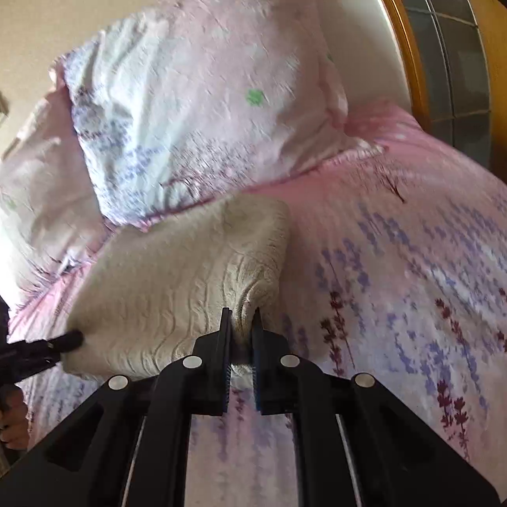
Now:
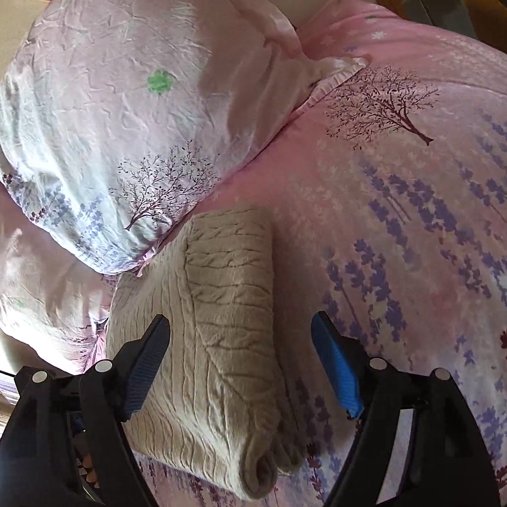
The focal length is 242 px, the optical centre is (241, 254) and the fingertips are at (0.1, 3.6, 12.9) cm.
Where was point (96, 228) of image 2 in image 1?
[136, 171]
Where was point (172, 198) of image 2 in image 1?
[213, 179]
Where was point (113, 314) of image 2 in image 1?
[107, 251]
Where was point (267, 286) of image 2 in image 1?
[283, 246]
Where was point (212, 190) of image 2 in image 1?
[243, 188]
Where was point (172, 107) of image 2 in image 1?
[254, 118]
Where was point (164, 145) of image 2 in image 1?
[233, 138]
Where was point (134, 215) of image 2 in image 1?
[175, 177]
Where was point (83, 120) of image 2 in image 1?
[188, 88]
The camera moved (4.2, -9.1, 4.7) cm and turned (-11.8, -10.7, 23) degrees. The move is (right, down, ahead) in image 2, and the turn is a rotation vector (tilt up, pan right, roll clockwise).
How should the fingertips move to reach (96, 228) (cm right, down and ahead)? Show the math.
In image 1: (136, 171)
Lens distortion: significant, but it mostly cancels in the depth
With the camera's turn undone = (136, 171) rotated by (11.8, 10.7, -23) degrees = (146, 161)
Disparity in y = 161 - 228 = -67 px
Pixels from centre = 161 - 254 = -93 px
Depth = (focal length * move down - pixels from centre * move ahead) / disparity = (242 * (-9.1) - (-93) * 4.7) / (-67) = (-2202.2 - (-437.1)) / (-67) = -1765.1 / (-67) = 26.3 cm
Right of the camera ≈ -18.2 cm
Down from the camera ≈ -3.3 cm
Offset = (right, down, depth) - fingertips = (-18.2, -3.3, 26.3) - (0.1, 3.6, 12.9) = (-18.3, -6.9, 13.4) cm
If I closed now, would that point be between the fingertips? no
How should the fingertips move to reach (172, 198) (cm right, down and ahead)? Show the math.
In image 1: (213, 179)
Lens distortion: small
With the camera's turn undone = (213, 179) rotated by (11.8, 10.7, -23) degrees = (217, 132)
Disparity in y = 132 - 198 = -66 px
Pixels from centre = 132 - 254 = -122 px
Depth = (focal length * move down - pixels from centre * move ahead) / disparity = (242 * (-9.1) - (-122) * 4.7) / (-66) = (-2202.2 - (-573.4)) / (-66) = -1628.8 / (-66) = 24.7 cm
Right of the camera ≈ -7.3 cm
Down from the camera ≈ -6.0 cm
Offset = (right, down, depth) - fingertips = (-7.3, -6.0, 24.7) - (0.1, 3.6, 12.9) = (-7.4, -9.6, 11.8) cm
If I closed now, would that point be between the fingertips? no
